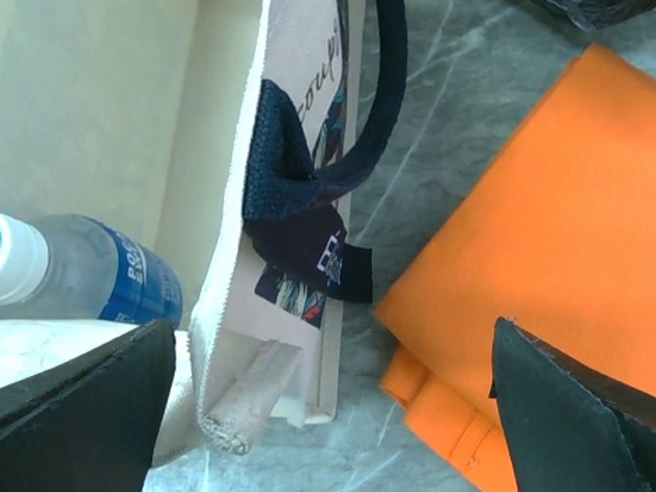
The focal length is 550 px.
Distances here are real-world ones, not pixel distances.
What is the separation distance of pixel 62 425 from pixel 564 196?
1.044ft

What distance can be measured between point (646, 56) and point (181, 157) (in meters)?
0.359

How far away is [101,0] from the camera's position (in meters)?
0.338

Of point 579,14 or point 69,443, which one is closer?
point 69,443

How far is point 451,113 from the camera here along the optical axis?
1.350 feet

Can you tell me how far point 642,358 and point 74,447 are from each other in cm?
31.0

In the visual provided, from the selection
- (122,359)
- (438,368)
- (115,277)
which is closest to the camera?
(122,359)

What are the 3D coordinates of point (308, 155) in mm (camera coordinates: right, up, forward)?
(-5, 25, 156)

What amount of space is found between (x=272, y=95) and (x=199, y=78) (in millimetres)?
322

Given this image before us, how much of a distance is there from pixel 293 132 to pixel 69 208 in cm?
21.4

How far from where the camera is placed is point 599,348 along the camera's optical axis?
0.312 meters

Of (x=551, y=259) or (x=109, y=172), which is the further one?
(x=109, y=172)

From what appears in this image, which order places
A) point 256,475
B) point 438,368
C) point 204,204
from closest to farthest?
point 438,368
point 256,475
point 204,204

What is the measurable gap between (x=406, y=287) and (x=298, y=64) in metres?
0.195

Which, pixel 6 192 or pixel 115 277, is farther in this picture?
pixel 6 192

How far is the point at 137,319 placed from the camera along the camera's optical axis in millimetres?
244

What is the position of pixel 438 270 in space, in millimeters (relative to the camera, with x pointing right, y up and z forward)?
(68, -15, 335)

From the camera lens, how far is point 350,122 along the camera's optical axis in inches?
16.01

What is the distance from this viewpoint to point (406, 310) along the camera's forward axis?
330 mm

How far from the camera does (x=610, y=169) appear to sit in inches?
13.44

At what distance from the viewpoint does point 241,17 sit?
450 mm

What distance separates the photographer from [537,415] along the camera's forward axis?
105mm

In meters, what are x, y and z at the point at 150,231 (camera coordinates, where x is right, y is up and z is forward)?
(-0.125, 0.010, 0.394)
